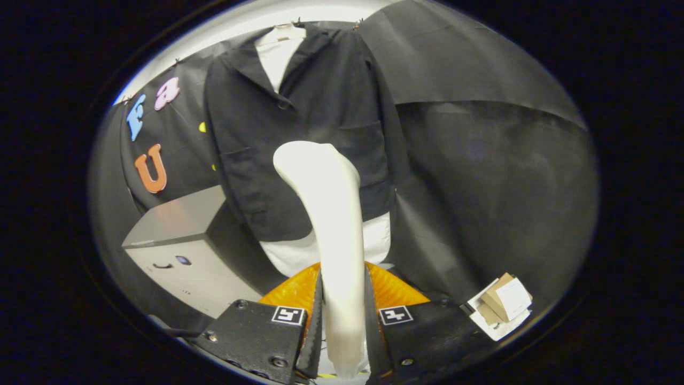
Input: Guess how far the hanging jacket at pixel 304,133 is from the lens. No need to be exact.
Output: Maybe 265 mm.
Input: please estimate depth for the spot at pixel 385,124
No need to be exact.
Output: Close to 291 mm.
Input: What's the distance from my viewpoint to the garment steamer at pixel 328,214? No need to be exact.
Output: Around 125 mm.
Input: Can you tell how far the spot at pixel 252,186 is from the camera? No need to be exact.
Output: The depth is 281 mm.
Input: Need to know the nearer one: the spot at pixel 472,189 or the spot at pixel 284,138.
Output: The spot at pixel 284,138.
Input: Is the separation between the spot at pixel 357,122 and the camera under 400 mm? (Y/N)
Output: Y.
Input: Say whether the spot at pixel 266,128 is located less than 100 mm from the camera that shot this. (Y/N)
Output: N.
Input: Can you measure the spot at pixel 357,122 to the garment steamer at pixel 328,214? No need to be exact.
Output: My estimate is 222 mm.
